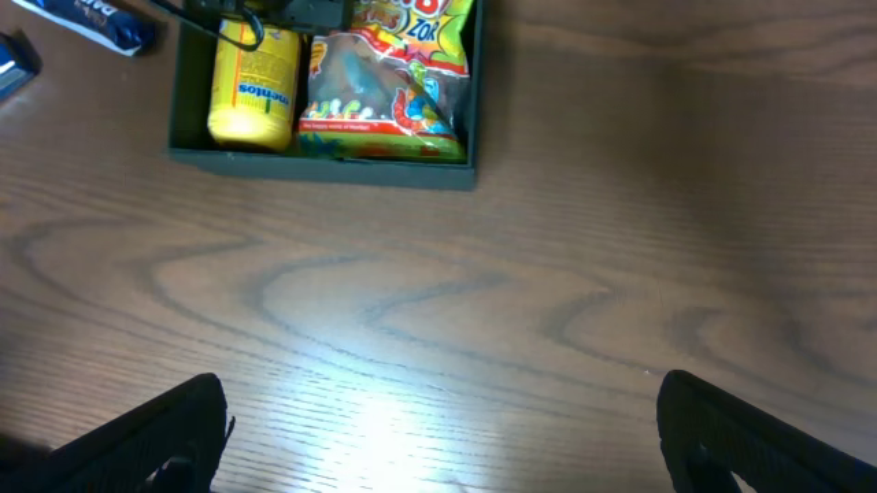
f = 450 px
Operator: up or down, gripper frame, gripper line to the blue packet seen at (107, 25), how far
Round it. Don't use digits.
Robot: eight centimetres up
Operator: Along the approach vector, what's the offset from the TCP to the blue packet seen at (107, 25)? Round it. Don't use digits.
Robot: thirty-one centimetres
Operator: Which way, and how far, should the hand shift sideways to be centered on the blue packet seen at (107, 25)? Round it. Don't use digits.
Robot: twenty-six centimetres to the left
